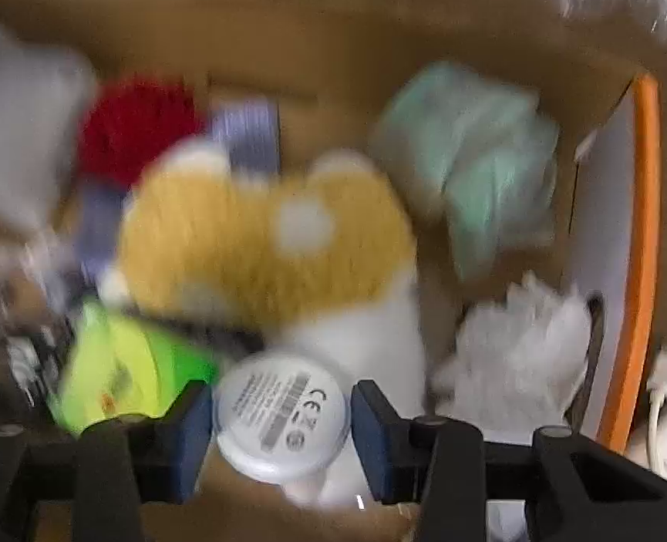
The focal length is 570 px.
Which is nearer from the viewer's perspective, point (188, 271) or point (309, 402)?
point (309, 402)

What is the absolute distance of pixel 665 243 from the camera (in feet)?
0.790

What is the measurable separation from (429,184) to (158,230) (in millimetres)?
96

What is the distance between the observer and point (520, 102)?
0.690 ft

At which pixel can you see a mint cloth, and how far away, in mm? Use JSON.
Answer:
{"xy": [474, 159], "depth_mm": 204}

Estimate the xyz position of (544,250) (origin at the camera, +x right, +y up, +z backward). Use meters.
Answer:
(0.092, 0.009, -0.239)

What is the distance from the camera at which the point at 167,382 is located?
0.191m

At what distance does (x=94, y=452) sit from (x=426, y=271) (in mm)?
177

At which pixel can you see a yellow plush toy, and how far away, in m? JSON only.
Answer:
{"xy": [274, 236], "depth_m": 0.190}

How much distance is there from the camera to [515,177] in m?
0.217

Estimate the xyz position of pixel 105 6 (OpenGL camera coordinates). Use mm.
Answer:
(-102, 121, -226)

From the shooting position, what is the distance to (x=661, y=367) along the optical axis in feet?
0.651

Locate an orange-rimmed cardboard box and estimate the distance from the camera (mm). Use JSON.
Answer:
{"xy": [644, 197], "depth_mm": 187}

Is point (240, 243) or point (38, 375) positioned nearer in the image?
point (240, 243)

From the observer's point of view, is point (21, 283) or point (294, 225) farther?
point (21, 283)

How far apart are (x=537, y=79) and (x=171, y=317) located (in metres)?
0.169

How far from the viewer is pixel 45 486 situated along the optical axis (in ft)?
0.261

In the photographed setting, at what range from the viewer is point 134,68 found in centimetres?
26.7

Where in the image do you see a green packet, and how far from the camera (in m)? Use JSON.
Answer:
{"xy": [135, 367], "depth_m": 0.193}

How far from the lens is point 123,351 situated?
0.194m

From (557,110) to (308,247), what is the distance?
0.127 metres

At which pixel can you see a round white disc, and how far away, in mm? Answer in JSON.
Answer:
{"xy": [283, 417], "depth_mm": 128}
